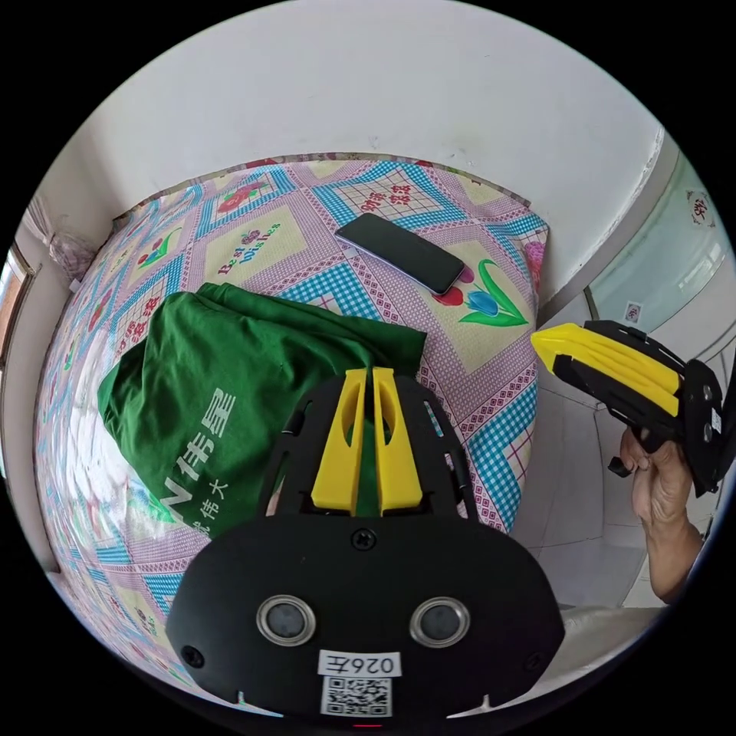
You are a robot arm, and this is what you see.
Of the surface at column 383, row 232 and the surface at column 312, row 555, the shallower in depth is the surface at column 312, row 555.
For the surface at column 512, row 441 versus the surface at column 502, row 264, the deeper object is the surface at column 502, row 264.
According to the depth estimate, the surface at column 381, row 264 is 30 centimeters from the camera.
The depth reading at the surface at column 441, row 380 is 25 centimeters.
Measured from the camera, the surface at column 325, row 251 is 30 centimeters away.
